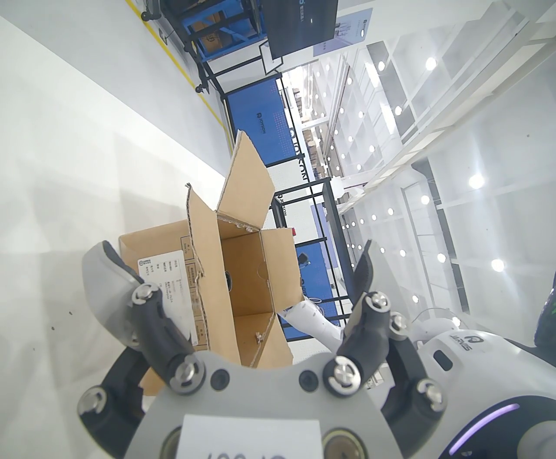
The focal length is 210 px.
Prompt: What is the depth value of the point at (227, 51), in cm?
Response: 279.5 cm

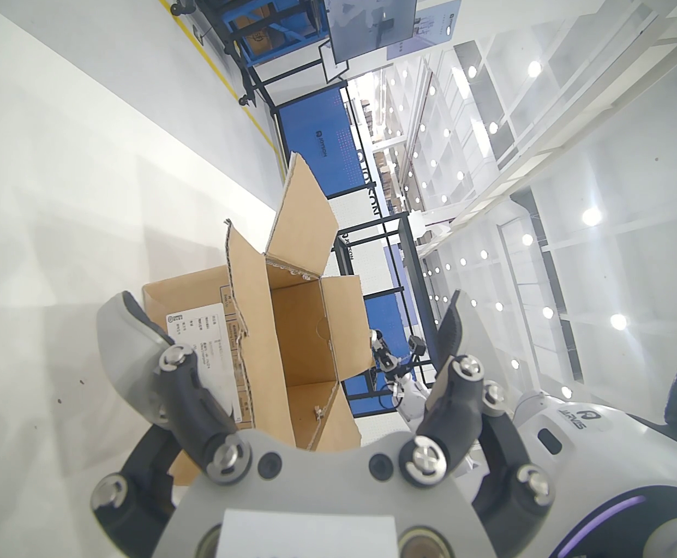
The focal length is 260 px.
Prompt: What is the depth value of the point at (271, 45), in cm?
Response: 270.4 cm

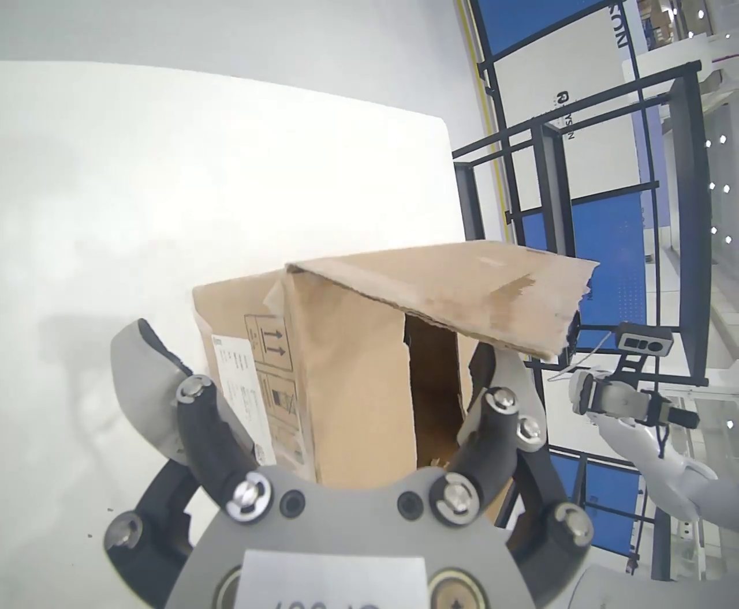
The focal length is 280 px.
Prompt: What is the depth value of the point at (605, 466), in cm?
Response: 261.9 cm

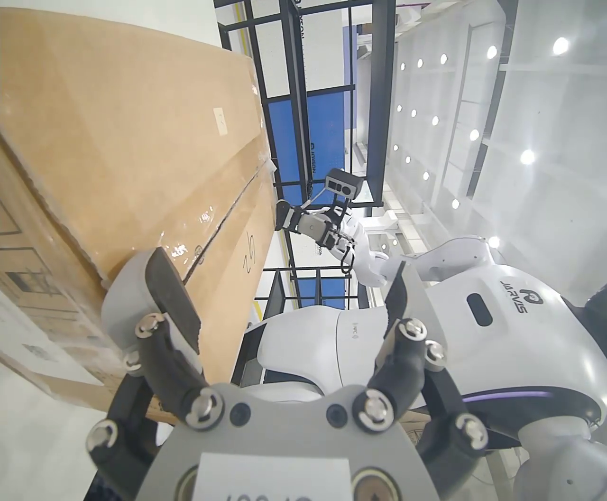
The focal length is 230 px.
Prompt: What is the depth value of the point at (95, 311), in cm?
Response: 8.6 cm

